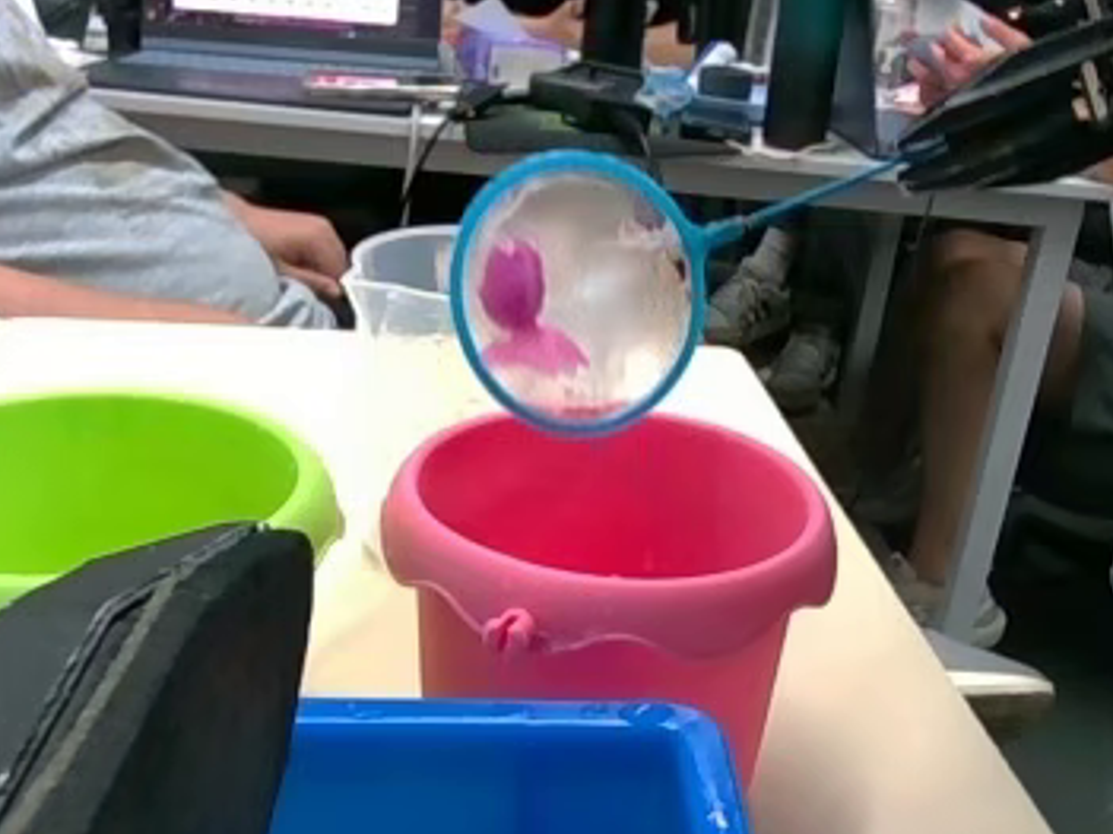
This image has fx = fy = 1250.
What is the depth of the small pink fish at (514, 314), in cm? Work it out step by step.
Actual span: about 3.4 cm
Edges: (488, 257), (542, 372)
Span in the image = sqrt((542 - 488)^2 + (372 - 257)^2) = 127 px
Distance = focal length * actual span / span in the image = 1250 * 3.4 / 127 = 33.5 cm
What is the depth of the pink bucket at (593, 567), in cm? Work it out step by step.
Actual span: about 10.1 cm
Edges: (385, 512), (787, 618)
Span in the image = sqrt((787 - 385)^2 + (618 - 512)^2) = 416 px
Distance = focal length * actual span / span in the image = 1250 * 10.1 / 416 = 30.3 cm
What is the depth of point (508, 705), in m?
0.259
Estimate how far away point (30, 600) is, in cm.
7.4
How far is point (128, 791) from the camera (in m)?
0.062
